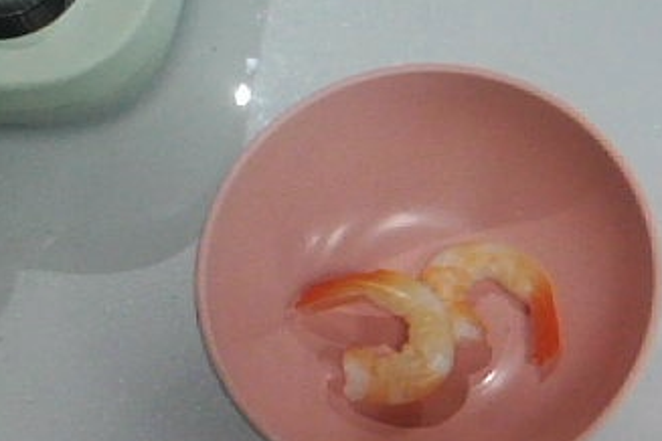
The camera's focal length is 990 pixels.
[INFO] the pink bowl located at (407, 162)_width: 14cm
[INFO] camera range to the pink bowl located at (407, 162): 34cm
